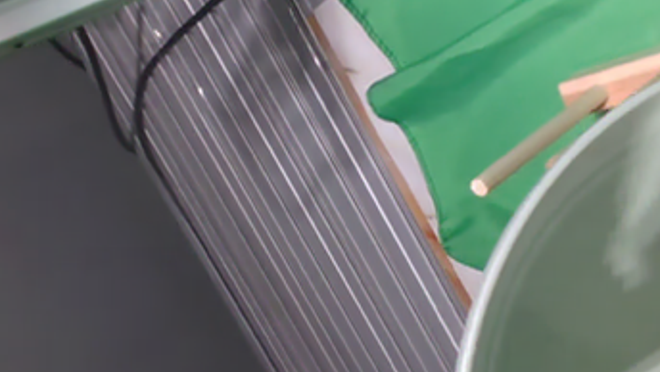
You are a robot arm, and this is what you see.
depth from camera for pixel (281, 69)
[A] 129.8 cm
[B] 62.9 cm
B
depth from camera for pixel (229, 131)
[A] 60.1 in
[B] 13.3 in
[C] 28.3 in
C
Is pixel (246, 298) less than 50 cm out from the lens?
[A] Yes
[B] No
B
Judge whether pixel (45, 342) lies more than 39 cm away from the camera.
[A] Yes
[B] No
A
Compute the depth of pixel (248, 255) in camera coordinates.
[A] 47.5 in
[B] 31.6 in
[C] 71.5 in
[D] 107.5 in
B
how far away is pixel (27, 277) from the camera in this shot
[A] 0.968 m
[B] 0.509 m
A
